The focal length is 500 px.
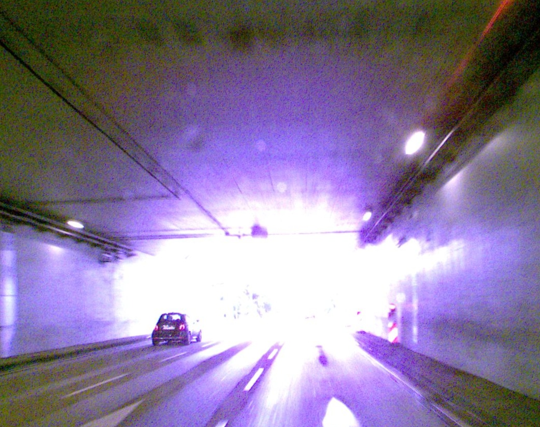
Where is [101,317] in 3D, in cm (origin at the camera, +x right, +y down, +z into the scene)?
(-764, 482, 2309)

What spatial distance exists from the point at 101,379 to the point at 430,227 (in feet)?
28.6

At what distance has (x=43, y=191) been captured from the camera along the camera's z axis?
15012 millimetres

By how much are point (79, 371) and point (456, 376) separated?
372 inches

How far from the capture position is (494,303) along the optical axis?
8394 millimetres

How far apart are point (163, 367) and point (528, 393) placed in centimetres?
936

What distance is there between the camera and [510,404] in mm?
6133

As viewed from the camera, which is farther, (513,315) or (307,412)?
(513,315)

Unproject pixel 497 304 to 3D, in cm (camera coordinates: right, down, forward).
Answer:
(390, 153, 820)

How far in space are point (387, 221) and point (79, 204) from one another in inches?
423

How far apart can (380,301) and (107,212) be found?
38.5 ft

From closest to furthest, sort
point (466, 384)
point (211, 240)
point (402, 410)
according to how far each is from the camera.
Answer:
point (402, 410)
point (466, 384)
point (211, 240)

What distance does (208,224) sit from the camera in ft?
70.3

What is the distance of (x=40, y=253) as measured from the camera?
18.4m

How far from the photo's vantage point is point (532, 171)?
23.2 ft

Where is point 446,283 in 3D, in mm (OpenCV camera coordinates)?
(4113, 1609, 11291)

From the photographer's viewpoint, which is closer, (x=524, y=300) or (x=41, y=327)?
(x=524, y=300)

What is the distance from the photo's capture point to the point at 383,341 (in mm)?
17604

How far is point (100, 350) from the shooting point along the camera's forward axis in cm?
1928

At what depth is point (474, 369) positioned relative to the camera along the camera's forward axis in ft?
29.9

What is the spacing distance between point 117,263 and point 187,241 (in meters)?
3.67

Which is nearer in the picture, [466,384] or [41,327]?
[466,384]

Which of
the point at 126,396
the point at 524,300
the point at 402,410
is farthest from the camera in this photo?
the point at 126,396
